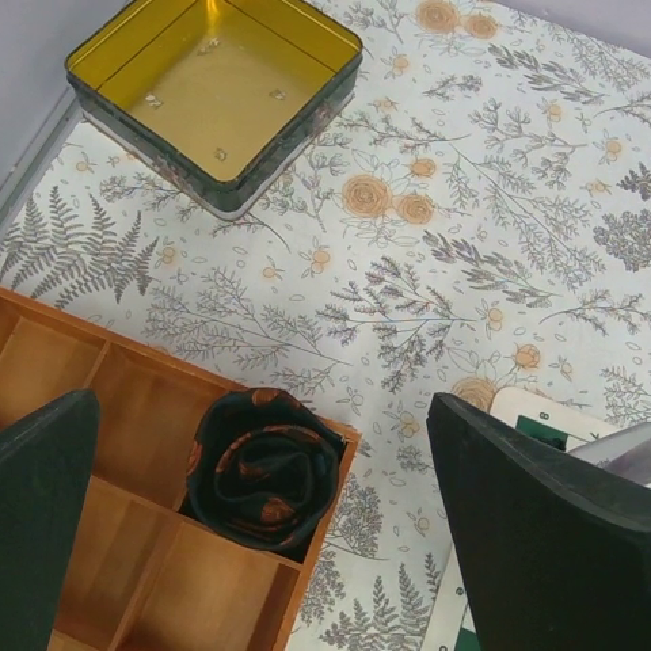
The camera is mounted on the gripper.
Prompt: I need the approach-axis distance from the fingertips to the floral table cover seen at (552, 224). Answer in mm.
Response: 283 mm

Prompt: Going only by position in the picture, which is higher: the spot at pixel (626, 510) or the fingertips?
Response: the fingertips

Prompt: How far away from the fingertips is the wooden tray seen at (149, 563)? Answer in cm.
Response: 23.5 cm

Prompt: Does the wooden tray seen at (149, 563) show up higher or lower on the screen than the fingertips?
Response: lower

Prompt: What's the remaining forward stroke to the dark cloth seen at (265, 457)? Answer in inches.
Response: 3.4 in

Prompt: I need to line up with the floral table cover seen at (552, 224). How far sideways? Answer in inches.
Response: 8.9 in right

